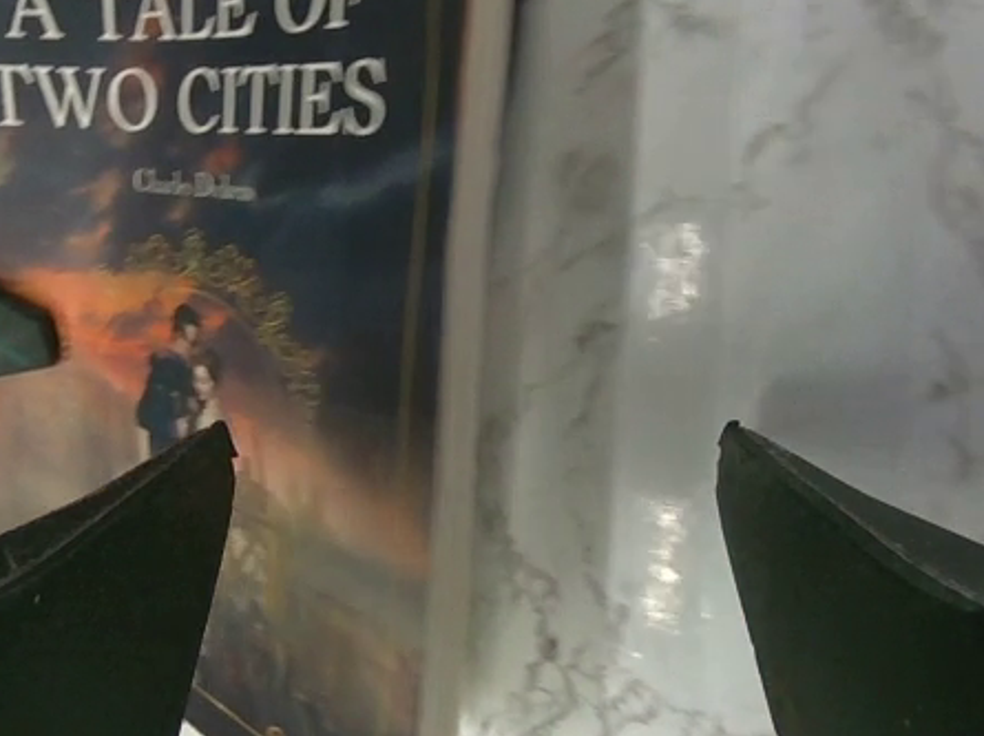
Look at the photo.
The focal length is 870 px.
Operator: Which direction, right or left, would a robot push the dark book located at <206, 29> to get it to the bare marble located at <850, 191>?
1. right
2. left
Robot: 1.
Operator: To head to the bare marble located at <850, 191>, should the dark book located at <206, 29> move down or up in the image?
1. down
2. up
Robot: 1.
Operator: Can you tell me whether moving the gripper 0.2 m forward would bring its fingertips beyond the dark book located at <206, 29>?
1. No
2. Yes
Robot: 2.
